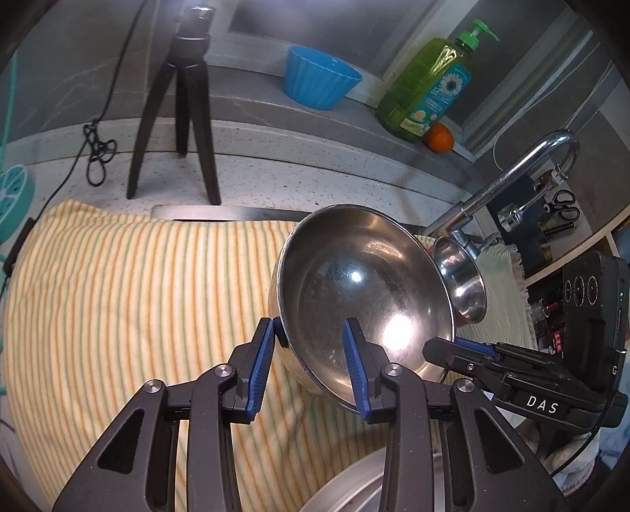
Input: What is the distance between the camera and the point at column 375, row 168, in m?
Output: 0.39 metres.
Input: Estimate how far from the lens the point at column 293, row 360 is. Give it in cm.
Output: 12 centimetres.
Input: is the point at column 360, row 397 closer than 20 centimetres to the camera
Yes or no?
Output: Yes.
